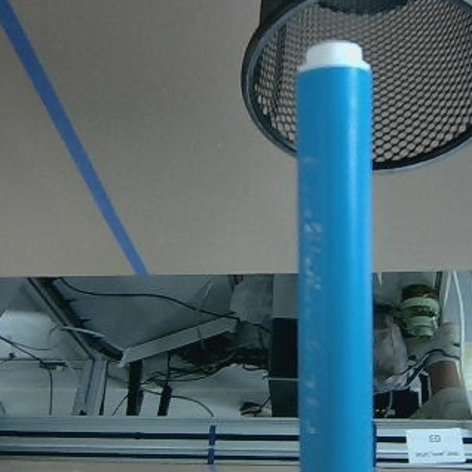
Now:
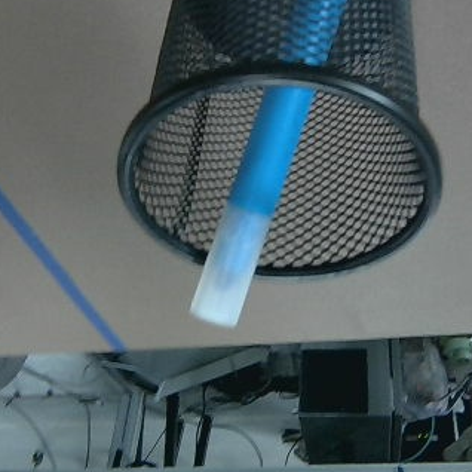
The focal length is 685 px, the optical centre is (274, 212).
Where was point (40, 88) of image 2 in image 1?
[123, 3]
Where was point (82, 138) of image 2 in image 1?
[151, 56]
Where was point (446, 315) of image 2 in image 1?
[450, 251]
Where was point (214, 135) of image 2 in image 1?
[290, 56]
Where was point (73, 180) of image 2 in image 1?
[134, 97]
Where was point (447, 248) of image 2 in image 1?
[463, 184]
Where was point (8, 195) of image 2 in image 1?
[69, 109]
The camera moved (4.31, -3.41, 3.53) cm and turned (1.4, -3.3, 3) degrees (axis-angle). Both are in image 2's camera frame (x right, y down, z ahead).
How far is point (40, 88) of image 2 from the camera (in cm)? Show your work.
Match in image 1: (123, 3)
Lens distortion: small
With the camera's turn undone = (123, 3) rotated by (-1.4, 3.3, -3) degrees = (155, 30)
Parallax in x = 155 − 40 = 115 px
Pixels from centre = 155 − 274 = -119 px
Depth = (focal length × move right − pixels from centre × move ahead) ÷ parallax = (685 × 4.31 − (-119) × 3.53) ÷ 115 = (2952.35 − (-420.07)) ÷ 115 = 3372.42 ÷ 115 = 29.3 cm
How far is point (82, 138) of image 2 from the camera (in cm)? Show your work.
Match in image 1: (151, 56)
Lens distortion: small
With the camera's turn undone = (151, 56) rotated by (-1.4, 3.3, -3) degrees = (184, 80)
Parallax in x = 184 − 82 = 102 px
Pixels from centre = 184 − 274 = -90 px
Depth = (focal length × move right − pixels from centre × move ahead) ÷ parallax = (685 × 4.31 − (-90) × 3.53) ÷ 102 = (2952.35 − (-317.7)) ÷ 102 = 3270.05 ÷ 102 = 32.1 cm
